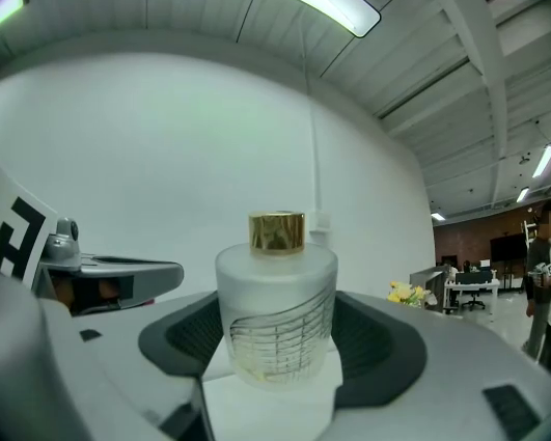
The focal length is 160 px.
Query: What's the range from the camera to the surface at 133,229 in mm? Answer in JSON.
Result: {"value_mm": 387}
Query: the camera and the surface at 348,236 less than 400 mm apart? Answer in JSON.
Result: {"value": false}
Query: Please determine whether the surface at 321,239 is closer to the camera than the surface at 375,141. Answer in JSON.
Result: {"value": true}
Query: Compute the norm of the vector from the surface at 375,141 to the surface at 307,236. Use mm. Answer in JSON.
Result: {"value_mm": 1088}
